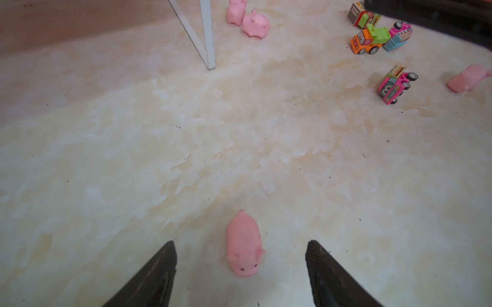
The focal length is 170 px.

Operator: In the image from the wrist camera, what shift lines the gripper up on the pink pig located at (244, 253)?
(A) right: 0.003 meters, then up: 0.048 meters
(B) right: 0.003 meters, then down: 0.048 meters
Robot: (B) right: 0.003 meters, then down: 0.048 meters
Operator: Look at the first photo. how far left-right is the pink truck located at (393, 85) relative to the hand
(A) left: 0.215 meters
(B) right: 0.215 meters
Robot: (B) right: 0.215 meters
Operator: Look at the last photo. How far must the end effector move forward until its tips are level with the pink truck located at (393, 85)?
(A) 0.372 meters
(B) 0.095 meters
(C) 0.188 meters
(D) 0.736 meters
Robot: (C) 0.188 meters
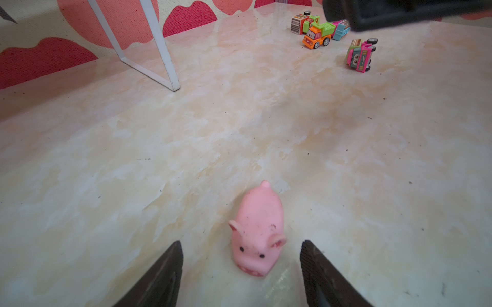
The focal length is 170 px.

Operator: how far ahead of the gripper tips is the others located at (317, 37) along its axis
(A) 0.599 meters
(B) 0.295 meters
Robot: (B) 0.295 meters
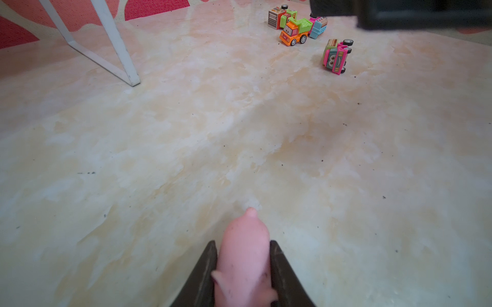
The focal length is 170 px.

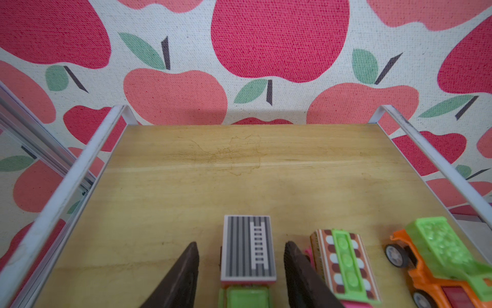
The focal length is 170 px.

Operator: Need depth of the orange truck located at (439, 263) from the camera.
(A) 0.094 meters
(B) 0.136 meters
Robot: (A) 0.094 meters
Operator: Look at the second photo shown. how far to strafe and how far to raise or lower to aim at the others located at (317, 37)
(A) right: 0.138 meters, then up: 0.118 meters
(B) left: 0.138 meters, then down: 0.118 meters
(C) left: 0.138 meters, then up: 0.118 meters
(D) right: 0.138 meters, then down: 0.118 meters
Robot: (A) right: 0.138 meters, then up: 0.118 meters
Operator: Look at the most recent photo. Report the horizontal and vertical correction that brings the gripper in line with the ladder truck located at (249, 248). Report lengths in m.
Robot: right: 0.004 meters, then up: 0.008 meters
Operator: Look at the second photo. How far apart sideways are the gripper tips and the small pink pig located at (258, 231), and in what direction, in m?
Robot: right: 0.010 meters
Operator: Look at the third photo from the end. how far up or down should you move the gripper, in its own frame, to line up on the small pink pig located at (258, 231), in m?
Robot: up: 0.006 meters
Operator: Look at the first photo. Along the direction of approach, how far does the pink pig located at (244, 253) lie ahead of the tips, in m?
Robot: 0.030 meters
